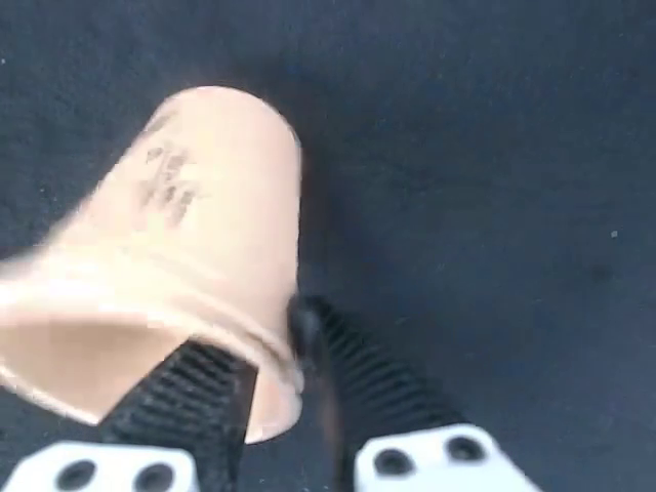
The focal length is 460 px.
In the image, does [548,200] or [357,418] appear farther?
[548,200]

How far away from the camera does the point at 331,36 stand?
0.551ft

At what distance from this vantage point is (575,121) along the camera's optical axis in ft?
0.604

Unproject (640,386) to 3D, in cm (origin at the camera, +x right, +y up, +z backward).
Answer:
(16.2, -7.5, -23.6)

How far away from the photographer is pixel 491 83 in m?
0.177

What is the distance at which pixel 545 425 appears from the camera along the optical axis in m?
0.244

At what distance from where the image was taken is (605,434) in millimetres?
248

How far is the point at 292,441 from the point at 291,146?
0.155 meters

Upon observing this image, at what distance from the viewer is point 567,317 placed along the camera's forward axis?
219mm

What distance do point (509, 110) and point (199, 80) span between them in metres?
0.119

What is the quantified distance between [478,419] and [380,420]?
0.178m

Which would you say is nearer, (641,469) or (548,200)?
(548,200)

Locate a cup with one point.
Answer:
[196, 205]

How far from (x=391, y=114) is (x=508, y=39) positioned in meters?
0.049

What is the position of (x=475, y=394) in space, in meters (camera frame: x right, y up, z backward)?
(0.076, -0.077, -0.233)

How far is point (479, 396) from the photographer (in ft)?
0.768

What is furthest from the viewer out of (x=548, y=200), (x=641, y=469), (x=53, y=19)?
(x=641, y=469)

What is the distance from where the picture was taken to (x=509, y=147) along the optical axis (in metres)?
0.187
